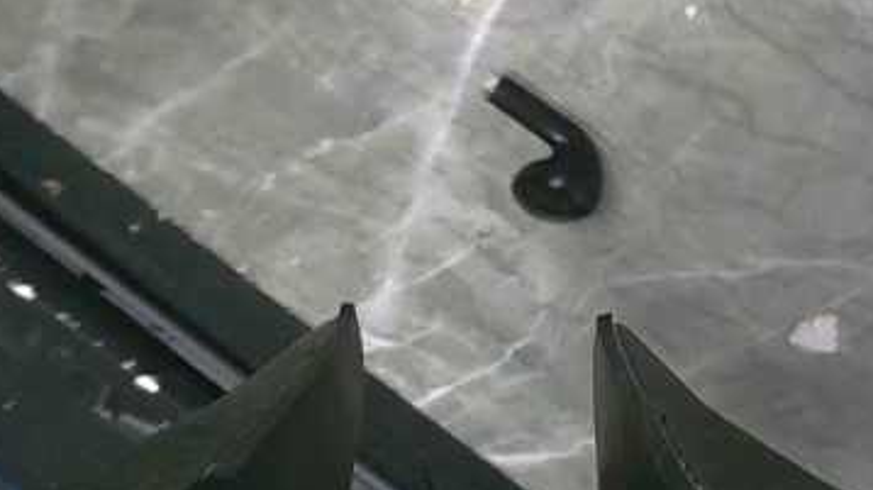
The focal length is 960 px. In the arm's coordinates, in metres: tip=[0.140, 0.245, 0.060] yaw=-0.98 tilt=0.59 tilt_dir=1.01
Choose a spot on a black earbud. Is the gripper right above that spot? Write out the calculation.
Black earbud: pixel (554, 176)
Going straight down, the gripper lands at: (554, 229)
Gap right in the picture ≈ 0.001 m
Gap up in the picture ≈ 0.012 m
Picture right, in the arm's axes = (cos(yaw), sin(yaw)) = (cos(-0.98), sin(-0.98)) = (0.557, -0.830)
Picture up, in the arm's axes = (-sin(yaw), cos(yaw)) = (0.830, 0.557)
Move = gap right × picture right + gap up × picture up = 0.001 × (0.557, -0.830) + 0.012 × (0.830, 0.557) = (0.011, 0.006) m
Target = tip + move = (0.140, 0.245) + (0.011, 0.006) = (0.151, 0.251) m
Distance to move = √(0.011² + 0.006²) = 0.013 m
Lined up (within 0.02 m)? 0.013 < 0.02, so yes
